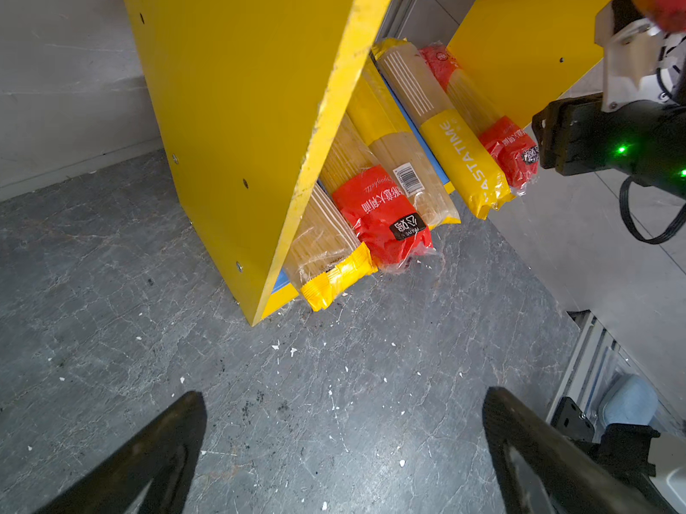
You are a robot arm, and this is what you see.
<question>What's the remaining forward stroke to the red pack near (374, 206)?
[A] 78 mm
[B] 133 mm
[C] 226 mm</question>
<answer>C</answer>
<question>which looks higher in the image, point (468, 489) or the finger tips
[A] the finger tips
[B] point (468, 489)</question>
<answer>A</answer>
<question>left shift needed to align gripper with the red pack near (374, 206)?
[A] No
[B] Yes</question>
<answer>A</answer>
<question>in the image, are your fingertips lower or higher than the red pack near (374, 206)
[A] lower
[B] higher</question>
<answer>A</answer>
